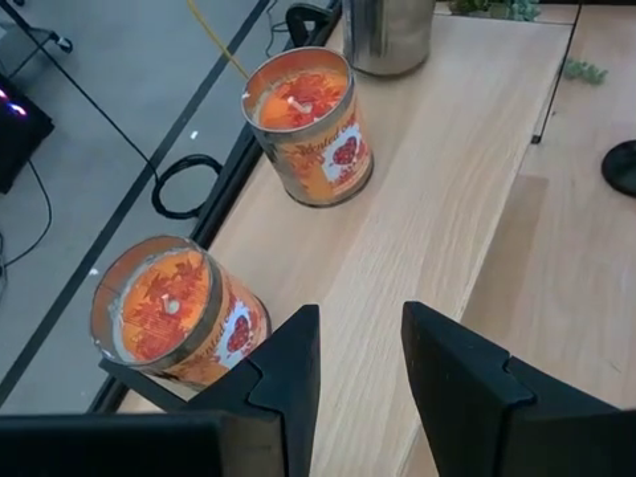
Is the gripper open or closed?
The gripper is open, with a gap between its two black fingers.
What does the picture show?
A black gripper is above a light wooden shelf holding two orange candles in containers and a metallic container, with cables on the grey floor beyond.
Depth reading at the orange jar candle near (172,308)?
0.245 meters
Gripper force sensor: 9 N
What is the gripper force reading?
9 N
